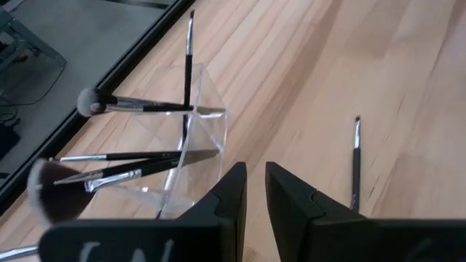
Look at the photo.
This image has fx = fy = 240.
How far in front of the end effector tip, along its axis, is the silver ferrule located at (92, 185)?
47 mm
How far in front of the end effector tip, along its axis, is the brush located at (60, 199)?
29 mm
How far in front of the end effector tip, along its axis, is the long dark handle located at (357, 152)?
103 mm
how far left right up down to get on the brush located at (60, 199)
left 122 mm / down 36 mm
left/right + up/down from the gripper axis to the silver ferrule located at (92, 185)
left 112 mm / down 36 mm
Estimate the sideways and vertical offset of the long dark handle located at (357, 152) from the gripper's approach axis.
right 103 mm / down 36 mm
